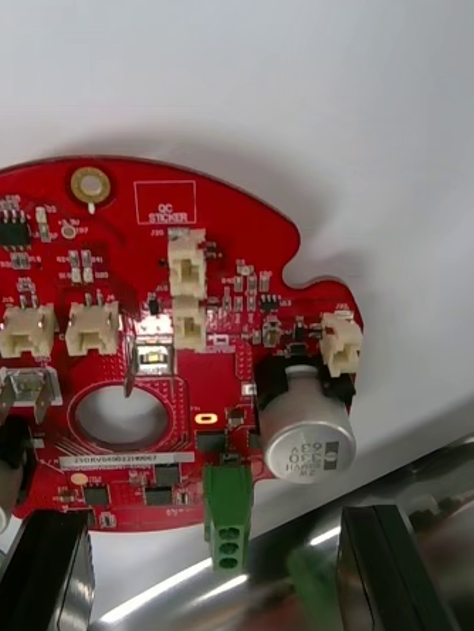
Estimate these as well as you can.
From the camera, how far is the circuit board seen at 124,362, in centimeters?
Maybe 10.4 cm.

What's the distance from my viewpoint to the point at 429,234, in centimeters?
10.7 cm or so.

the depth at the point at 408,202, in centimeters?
I'd say 10.4 cm.

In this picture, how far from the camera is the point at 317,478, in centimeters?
Maybe 10.2 cm.

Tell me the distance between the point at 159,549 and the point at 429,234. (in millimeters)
Close to 96 mm.

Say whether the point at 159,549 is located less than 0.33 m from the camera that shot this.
Yes

